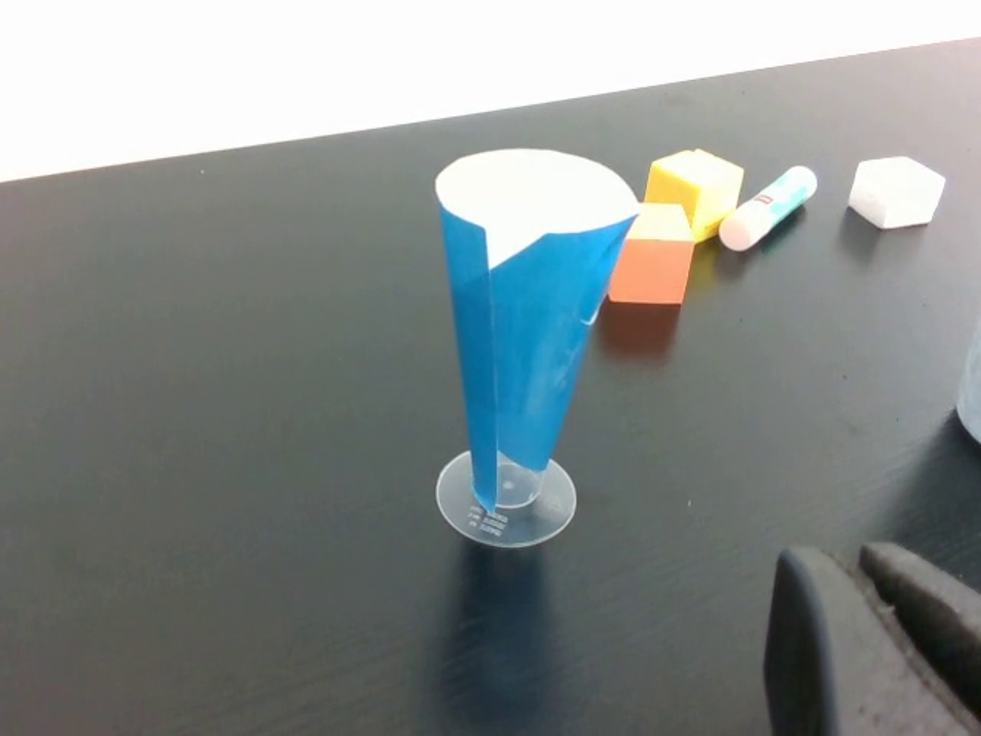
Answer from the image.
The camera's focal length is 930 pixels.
Prompt: Set the gripper width for the white faceted block: how wide is it?
Response: 4.9 cm

Prompt: depth of the white faceted block
Response: 53.5 cm

